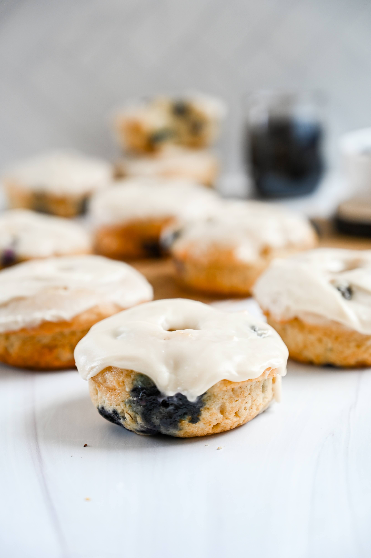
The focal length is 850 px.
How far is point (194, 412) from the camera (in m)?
0.324
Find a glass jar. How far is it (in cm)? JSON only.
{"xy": [284, 142], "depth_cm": 66.5}
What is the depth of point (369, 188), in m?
0.583
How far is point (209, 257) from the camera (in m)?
0.481
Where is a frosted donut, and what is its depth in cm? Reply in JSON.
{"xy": [182, 367], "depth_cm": 32.2}
